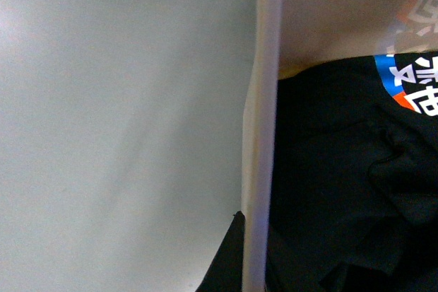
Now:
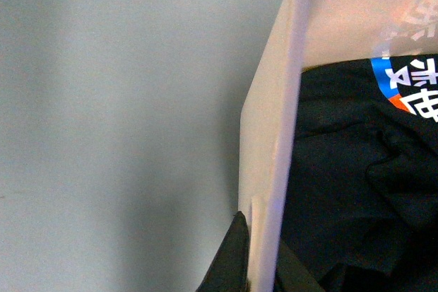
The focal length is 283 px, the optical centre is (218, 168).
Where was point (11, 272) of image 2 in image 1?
[64, 213]
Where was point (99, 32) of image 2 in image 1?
[162, 11]
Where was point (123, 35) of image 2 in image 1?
[183, 16]
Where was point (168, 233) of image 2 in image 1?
[206, 192]
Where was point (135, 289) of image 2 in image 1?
[172, 238]
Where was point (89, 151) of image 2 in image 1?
[143, 114]
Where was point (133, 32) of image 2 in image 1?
[192, 14]
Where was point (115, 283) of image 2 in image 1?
[155, 231]
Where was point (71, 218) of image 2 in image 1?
[122, 171]
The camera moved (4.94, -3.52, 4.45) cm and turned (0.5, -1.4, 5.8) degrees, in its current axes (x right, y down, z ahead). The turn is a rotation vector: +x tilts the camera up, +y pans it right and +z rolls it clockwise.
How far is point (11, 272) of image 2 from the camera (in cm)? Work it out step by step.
Match in image 1: (64, 213)
Lens distortion: small
Without the rotation = (64, 213) rotated by (-0.5, 1.4, -5.8) degrees = (78, 230)
Parallax in x = 78 − 11 = 67 px
Pixels from centre = 78 − 218 = -140 px
Depth = (focal length × move right − pixels from centre × move ahead) ÷ parallax = (283 × 4.94 − (-140) × 4.45) ÷ 67 = (1398.02 − (-623)) ÷ 67 = 2021.02 ÷ 67 = 30.2 cm
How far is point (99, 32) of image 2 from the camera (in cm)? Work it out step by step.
Match in image 1: (162, 11)
Lens distortion: small
Without the rotation = (162, 11) rotated by (-0.5, 1.4, -5.8) degrees = (154, 21)
Parallax in x = 154 − 99 = 55 px
Pixels from centre = 154 − 218 = -64 px
Depth = (focal length × move right − pixels from centre × move ahead) ÷ parallax = (283 × 4.94 − (-64) × 4.45) ÷ 55 = (1398.02 − (-284.8)) ÷ 55 = 1682.82 ÷ 55 = 30.6 cm
